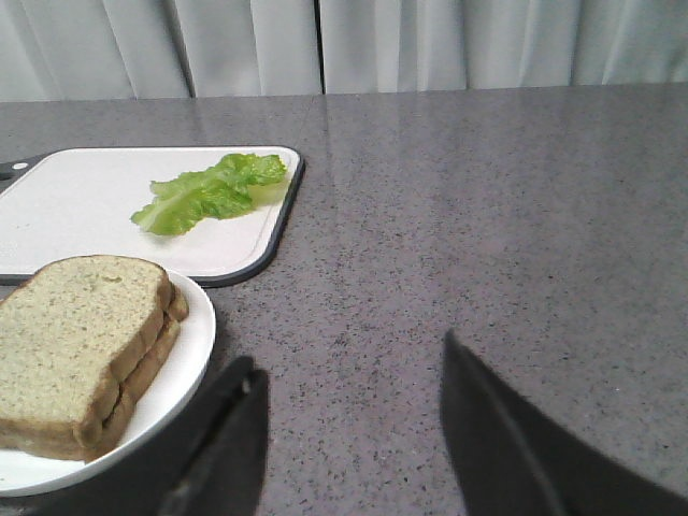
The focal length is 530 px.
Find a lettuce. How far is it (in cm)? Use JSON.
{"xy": [216, 192], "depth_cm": 49.1}
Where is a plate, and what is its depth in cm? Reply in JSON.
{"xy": [27, 473], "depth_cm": 28.8}
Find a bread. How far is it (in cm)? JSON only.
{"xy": [89, 328], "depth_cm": 32.7}
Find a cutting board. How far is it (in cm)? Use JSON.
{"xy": [70, 206], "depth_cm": 52.5}
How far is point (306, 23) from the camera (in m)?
0.70
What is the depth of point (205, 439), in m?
0.08
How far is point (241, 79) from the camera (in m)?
0.77
